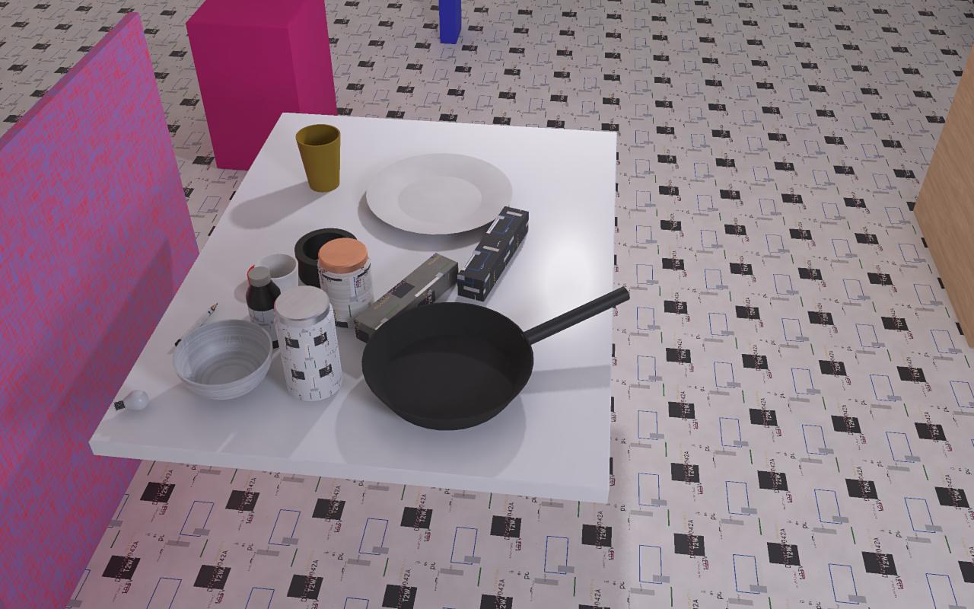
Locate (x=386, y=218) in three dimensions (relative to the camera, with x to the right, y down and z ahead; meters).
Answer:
(-0.174, -0.149, 1.593)

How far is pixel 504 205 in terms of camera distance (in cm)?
162.1

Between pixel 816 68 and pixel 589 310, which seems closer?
pixel 589 310

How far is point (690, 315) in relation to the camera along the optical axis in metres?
2.35

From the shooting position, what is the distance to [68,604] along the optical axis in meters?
1.72

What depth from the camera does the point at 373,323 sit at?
4.437ft

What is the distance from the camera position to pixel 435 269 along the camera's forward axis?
1449 millimetres

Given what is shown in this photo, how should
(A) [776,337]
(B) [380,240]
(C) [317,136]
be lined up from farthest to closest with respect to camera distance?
(A) [776,337] → (C) [317,136] → (B) [380,240]

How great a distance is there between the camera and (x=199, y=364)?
1.32 m

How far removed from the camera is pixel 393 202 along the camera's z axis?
1.65 m

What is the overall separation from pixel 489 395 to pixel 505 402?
0.07 metres

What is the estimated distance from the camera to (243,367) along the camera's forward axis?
1.33 metres

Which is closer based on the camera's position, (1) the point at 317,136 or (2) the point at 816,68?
(1) the point at 317,136

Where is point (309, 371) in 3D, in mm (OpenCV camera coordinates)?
(-239, 91, 1241)

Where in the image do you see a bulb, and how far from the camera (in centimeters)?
[133, 400], 125.4 centimeters

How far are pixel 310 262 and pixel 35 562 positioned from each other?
2.423 feet

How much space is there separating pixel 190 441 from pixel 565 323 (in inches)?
21.33

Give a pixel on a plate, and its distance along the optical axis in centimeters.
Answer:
[439, 193], 167.6 centimeters

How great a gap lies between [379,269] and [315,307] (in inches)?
12.51
